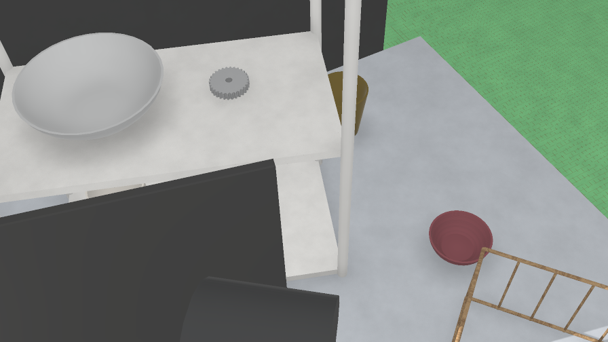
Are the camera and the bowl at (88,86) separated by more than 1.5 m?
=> Nope.
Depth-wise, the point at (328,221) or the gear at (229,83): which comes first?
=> The gear at (229,83).
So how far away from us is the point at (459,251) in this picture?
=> 1.014 m.
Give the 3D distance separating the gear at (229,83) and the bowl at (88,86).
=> 0.187 m.
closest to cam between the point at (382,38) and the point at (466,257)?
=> The point at (466,257).
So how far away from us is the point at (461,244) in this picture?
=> 1.022 m.
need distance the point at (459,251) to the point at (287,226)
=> 0.275 m.
